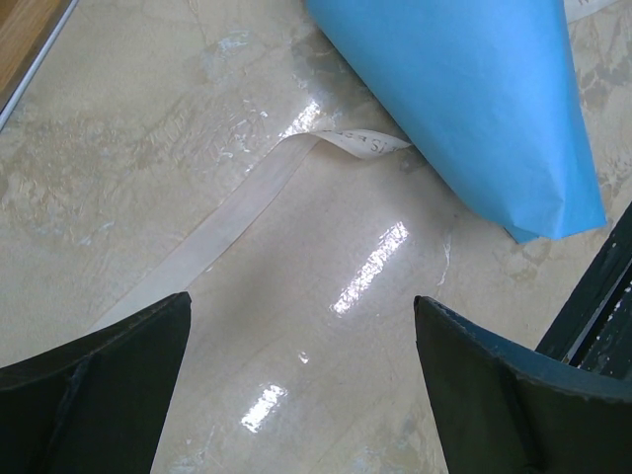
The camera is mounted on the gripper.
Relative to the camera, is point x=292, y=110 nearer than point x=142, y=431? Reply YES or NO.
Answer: NO
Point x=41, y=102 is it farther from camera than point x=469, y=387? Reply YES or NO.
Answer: YES
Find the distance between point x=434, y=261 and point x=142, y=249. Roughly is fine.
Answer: 22 cm
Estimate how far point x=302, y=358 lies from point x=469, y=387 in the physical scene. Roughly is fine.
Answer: 20 cm
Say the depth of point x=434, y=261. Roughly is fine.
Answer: 31 cm
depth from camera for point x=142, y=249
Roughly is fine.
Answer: 27 cm
